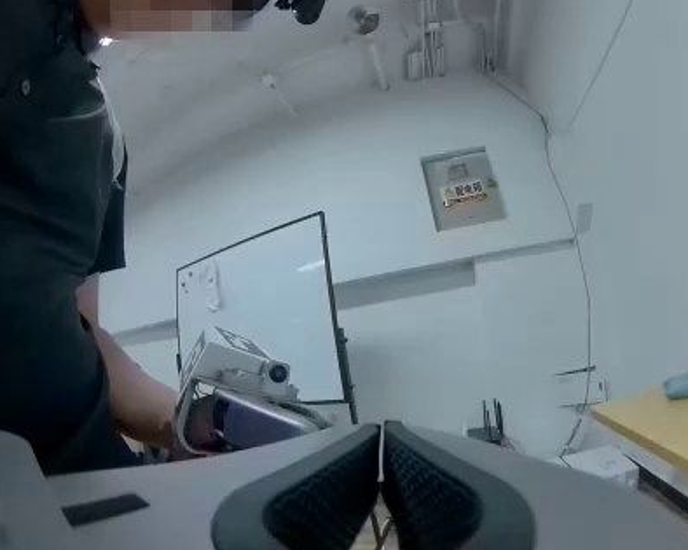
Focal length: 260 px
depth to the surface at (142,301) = 2.44 meters
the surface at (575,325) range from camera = 1.14 meters
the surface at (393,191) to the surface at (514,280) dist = 0.93 meters
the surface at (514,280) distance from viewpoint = 1.33 meters
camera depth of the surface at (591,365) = 1.07 meters
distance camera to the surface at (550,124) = 1.28 meters
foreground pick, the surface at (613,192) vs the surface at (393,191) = the surface at (613,192)
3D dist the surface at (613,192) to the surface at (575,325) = 0.76 meters
